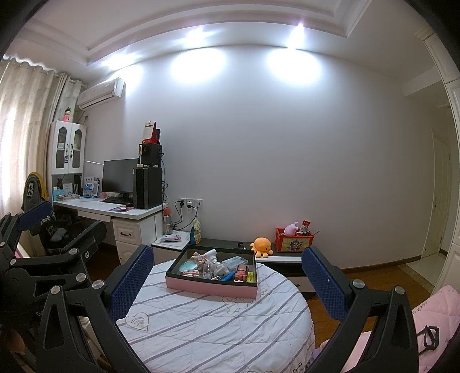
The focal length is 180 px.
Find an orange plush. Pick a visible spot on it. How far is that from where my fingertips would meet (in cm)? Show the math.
Where the fingertips would meet: at (227, 245), depth ~ 12.9 cm
Orange plush: at (261, 246), depth ~ 138.8 cm
Ahead = object depth - fingertip depth = 138.8 - 12.9 = 125.9 cm
Right of the fingertips ~ 28.4 cm
Down from the fingertips ~ 36.8 cm
Straight-line distance = sqrt(ahead**2 + right**2 + down**2) = sqrt(125.9**2 + 28.4**2 + 36.8**2) = 134.2 cm
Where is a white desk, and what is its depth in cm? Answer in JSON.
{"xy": [127, 214], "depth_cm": 123.8}
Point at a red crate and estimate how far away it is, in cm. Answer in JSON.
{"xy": [294, 244], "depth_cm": 143.1}
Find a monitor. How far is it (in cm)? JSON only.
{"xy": [119, 175], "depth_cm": 162.7}
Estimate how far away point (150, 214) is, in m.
1.449
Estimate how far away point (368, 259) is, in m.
1.546
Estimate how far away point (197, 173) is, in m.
1.678
